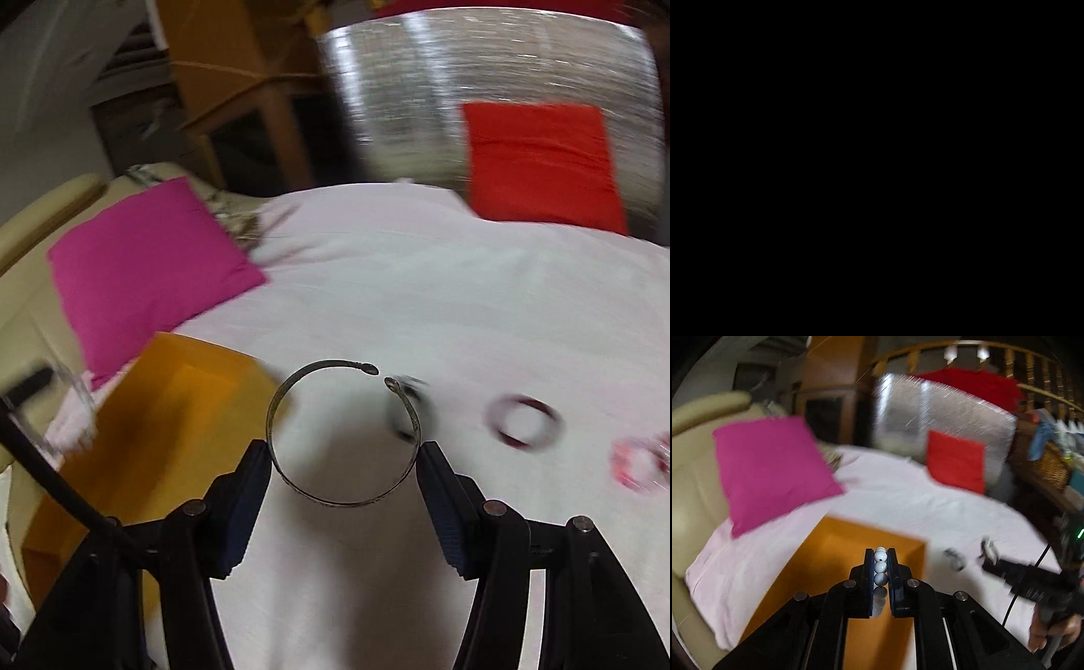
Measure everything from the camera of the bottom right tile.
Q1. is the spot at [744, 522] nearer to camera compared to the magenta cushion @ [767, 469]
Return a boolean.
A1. True

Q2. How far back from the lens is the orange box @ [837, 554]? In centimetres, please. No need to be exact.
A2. Around 30 cm.

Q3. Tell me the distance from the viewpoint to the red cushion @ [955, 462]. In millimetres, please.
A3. Somewhere near 823 mm.

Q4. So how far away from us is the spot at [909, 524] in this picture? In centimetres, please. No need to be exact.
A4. 42 cm.

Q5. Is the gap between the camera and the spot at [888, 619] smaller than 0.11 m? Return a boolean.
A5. False

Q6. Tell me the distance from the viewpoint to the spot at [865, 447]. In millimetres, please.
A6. Around 1070 mm.

